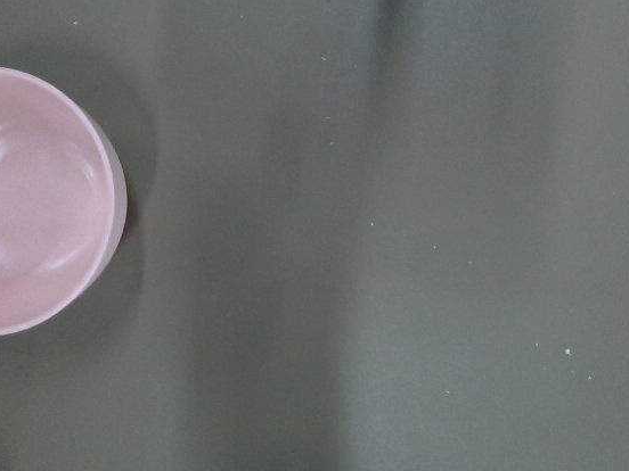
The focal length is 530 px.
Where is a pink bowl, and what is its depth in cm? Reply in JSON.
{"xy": [59, 197], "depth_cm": 31.2}
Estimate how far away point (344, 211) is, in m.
0.311
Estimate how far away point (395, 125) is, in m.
0.310
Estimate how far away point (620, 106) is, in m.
0.306
